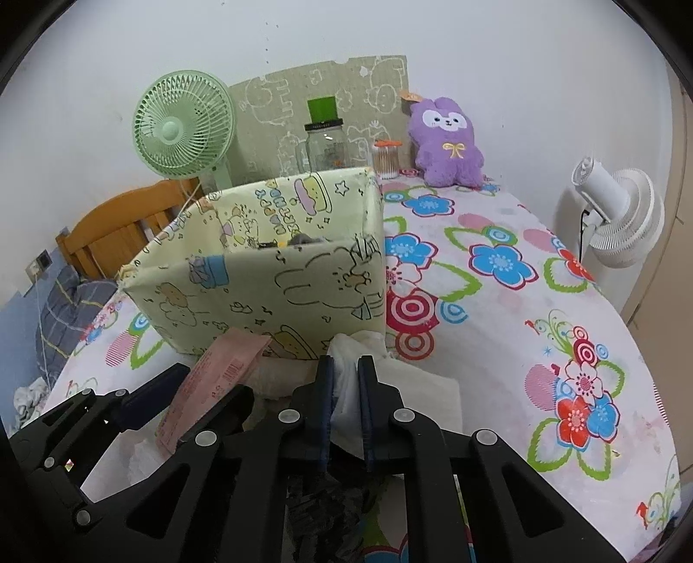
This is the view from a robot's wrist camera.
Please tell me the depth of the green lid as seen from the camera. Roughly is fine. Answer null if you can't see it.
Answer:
Maybe 39 cm.
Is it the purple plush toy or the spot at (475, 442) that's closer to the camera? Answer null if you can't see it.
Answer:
It's the spot at (475, 442).
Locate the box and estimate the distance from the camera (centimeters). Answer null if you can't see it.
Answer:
(260, 286), 14 cm
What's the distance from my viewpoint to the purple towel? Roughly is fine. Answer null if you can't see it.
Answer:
null
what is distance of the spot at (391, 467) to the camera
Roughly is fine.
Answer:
6 cm.
